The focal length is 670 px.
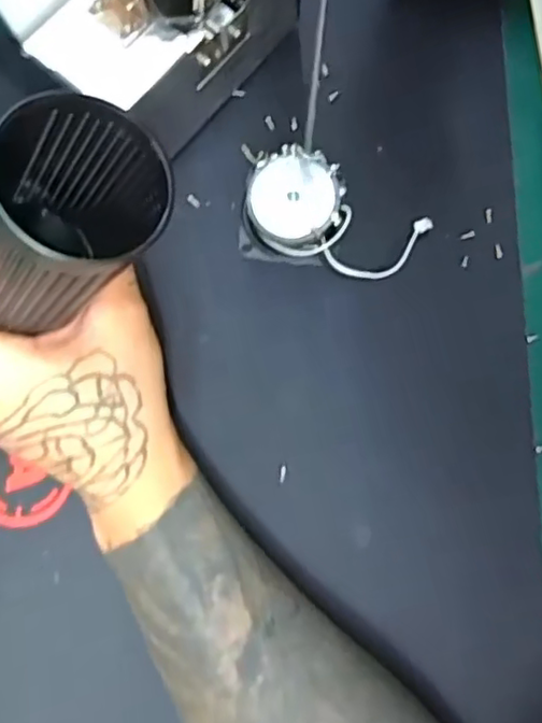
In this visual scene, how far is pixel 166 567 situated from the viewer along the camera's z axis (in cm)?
27.4

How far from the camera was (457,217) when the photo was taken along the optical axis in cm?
33.4

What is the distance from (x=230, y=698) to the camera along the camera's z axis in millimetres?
269

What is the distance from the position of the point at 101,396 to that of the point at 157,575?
0.230 feet

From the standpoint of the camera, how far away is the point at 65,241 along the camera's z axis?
22.7 cm

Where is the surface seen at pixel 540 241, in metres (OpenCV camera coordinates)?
(0.136, -0.065, 0.336)

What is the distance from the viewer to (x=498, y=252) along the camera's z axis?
335mm

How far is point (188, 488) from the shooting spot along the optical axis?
0.29m

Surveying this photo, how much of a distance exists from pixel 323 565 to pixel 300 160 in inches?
7.23

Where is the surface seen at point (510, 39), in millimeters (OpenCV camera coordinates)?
(133, -182, 347)

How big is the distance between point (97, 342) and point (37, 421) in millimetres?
36

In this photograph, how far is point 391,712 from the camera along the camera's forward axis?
27.8cm

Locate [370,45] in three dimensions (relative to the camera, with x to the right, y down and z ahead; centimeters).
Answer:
(5.5, -17.9, 34.7)

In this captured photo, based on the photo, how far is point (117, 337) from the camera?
0.894ft

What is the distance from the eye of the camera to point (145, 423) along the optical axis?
27.9cm

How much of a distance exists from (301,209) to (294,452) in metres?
0.12

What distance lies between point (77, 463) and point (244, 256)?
0.415 feet

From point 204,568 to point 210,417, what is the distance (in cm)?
7.4
